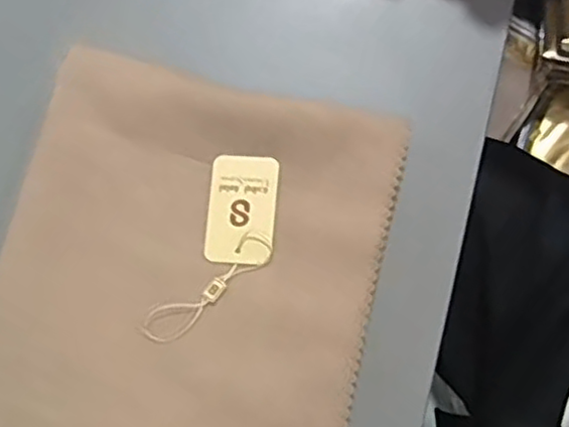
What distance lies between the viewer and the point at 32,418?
0.366m

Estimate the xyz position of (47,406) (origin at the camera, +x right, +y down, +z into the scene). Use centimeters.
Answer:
(-12.7, 10.4, 36.8)

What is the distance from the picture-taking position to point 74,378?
1.225 feet

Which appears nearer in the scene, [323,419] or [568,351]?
[323,419]

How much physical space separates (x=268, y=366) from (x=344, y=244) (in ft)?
0.265

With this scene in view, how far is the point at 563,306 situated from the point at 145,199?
296 millimetres

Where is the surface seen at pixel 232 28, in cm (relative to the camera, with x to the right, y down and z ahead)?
(-3.6, -12.6, 46.1)

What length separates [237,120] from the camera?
41.1 cm

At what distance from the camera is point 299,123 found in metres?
0.407

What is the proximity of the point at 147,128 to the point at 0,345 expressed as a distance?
0.146 meters

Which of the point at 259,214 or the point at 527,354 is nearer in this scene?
the point at 259,214

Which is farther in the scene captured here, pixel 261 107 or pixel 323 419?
pixel 261 107

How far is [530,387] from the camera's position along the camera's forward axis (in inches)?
17.49

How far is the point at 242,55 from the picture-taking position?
460 mm

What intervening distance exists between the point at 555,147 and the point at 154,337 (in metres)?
0.784

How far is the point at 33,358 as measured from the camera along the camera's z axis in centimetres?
37.1

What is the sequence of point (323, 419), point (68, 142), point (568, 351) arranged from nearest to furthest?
point (323, 419)
point (68, 142)
point (568, 351)

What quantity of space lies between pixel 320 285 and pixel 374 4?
19.3cm

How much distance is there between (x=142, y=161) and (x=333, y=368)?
6.50 inches

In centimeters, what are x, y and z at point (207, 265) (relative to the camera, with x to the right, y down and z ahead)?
(-4.5, 3.1, 39.8)

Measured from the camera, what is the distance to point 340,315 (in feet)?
1.239

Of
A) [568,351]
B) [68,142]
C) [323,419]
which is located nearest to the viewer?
[323,419]

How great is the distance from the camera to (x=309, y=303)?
38.1 cm
